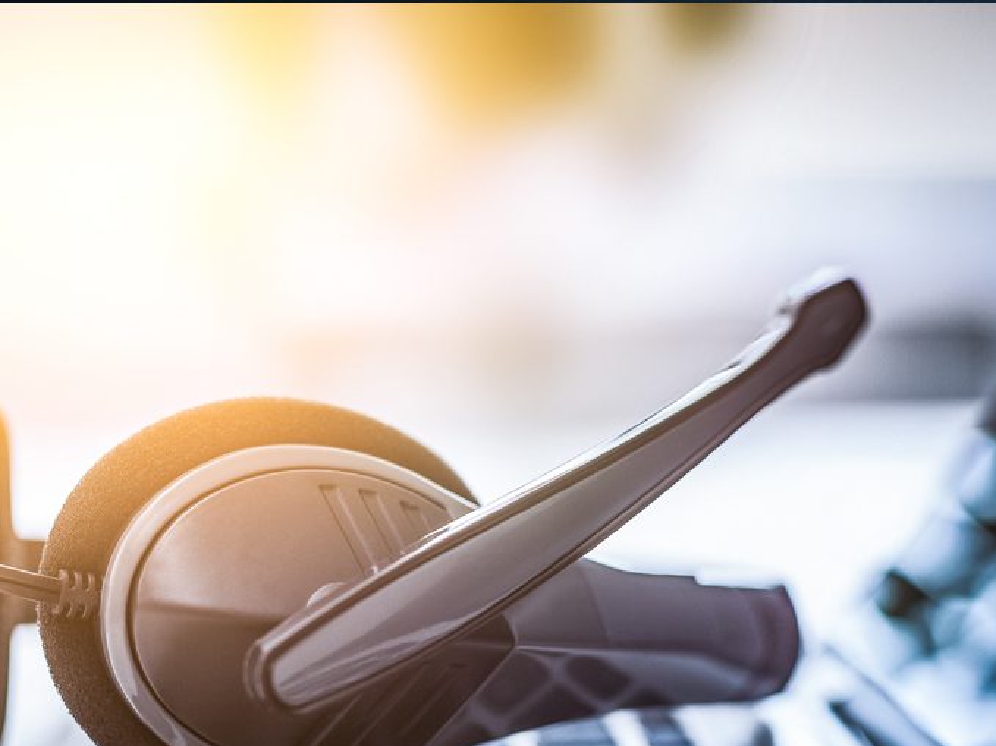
- depth of the black foam ear cushion at (106, 526)
In centimetres, please. No need to be exact.
= 22
